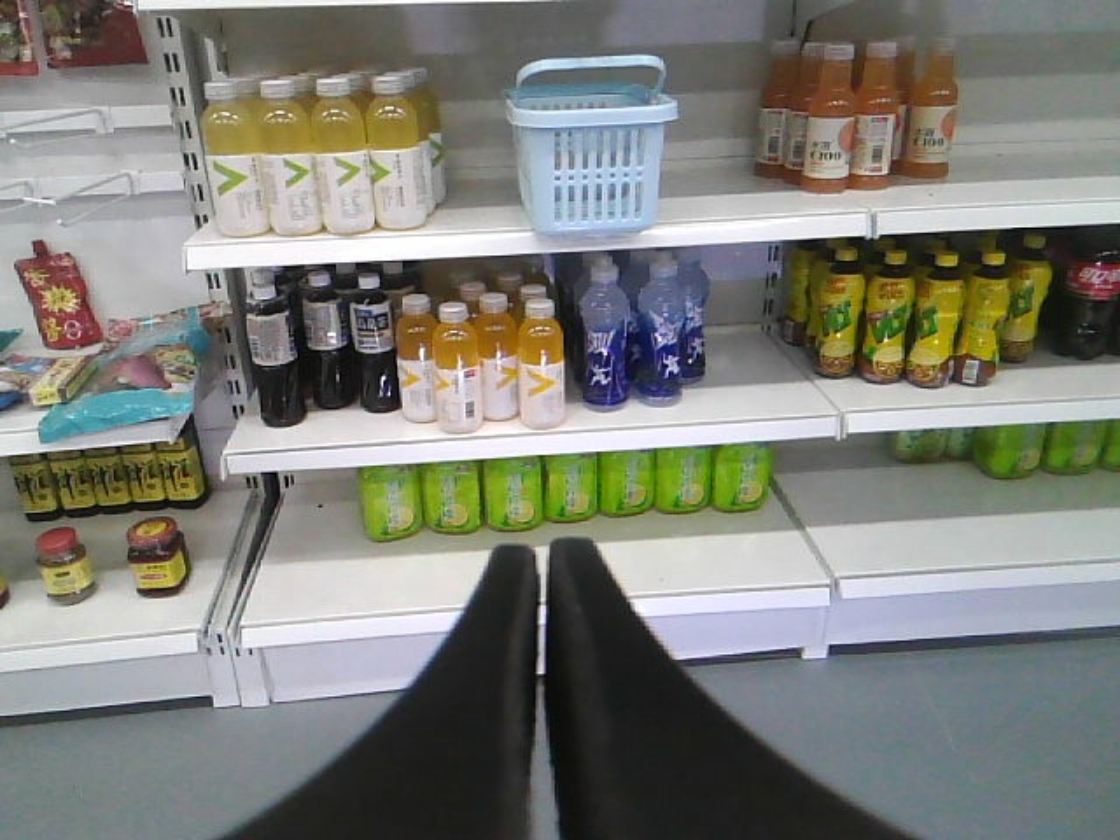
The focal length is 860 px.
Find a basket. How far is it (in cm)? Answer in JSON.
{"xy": [588, 139], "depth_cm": 94.4}
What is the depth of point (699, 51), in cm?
133.8
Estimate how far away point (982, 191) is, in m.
1.236
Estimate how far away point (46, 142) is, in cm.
131.5
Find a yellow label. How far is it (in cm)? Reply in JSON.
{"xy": [67, 578], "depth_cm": 129.9}
